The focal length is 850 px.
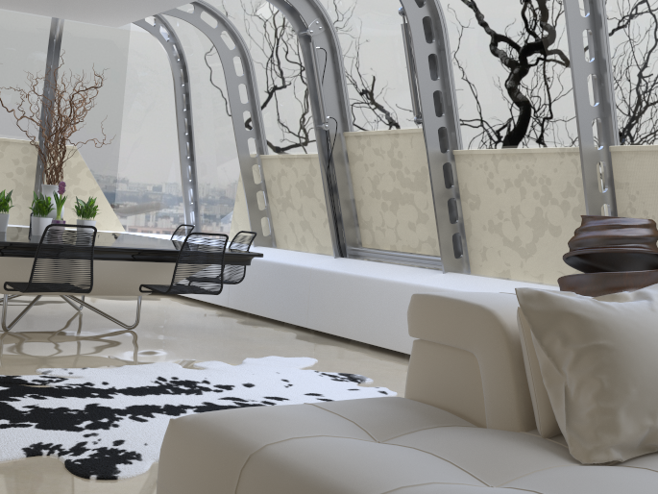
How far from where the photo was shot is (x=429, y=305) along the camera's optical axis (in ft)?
9.89

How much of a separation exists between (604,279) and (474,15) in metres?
2.72

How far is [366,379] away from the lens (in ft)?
19.4

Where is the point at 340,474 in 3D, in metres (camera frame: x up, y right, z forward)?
(-0.54, 0.03, 2.06)

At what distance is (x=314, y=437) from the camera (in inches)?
93.0

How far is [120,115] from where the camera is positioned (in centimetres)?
1046

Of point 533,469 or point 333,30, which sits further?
point 333,30

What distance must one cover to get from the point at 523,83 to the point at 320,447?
455 centimetres

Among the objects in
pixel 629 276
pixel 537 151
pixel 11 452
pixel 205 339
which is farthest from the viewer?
pixel 205 339

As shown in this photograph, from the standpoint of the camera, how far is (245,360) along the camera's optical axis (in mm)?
6313

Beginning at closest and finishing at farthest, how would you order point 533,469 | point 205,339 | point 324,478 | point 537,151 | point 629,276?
point 324,478
point 533,469
point 629,276
point 537,151
point 205,339

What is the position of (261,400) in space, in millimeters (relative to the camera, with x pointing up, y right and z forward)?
(-882, -384, 5018)

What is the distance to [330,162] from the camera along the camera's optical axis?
812cm

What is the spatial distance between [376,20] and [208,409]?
13.2ft

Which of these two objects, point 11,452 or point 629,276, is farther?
point 629,276

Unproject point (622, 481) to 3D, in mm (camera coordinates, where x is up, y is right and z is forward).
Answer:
(-585, 734, 2112)

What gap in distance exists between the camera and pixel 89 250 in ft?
20.8

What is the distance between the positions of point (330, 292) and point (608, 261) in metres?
3.24

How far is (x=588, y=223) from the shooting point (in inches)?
187

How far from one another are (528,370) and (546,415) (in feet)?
0.48

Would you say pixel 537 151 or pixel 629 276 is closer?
pixel 629 276

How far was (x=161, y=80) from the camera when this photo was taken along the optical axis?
1047 centimetres

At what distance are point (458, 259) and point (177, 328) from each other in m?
2.64
